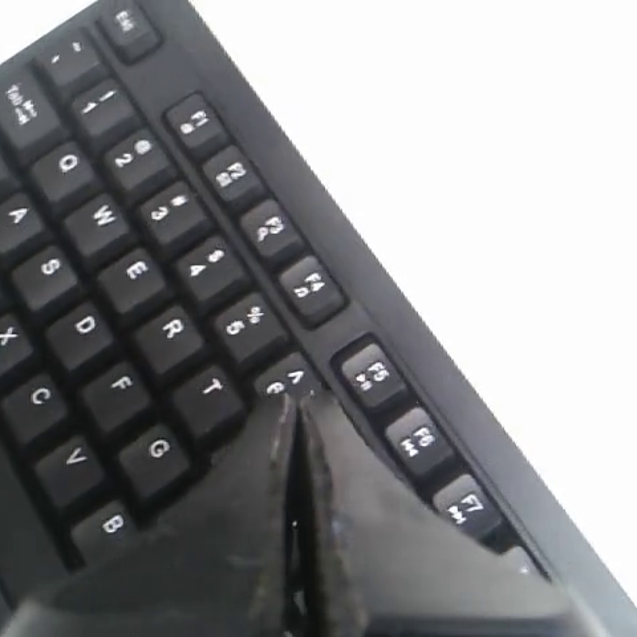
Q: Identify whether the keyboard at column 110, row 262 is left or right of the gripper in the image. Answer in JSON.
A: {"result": "left"}
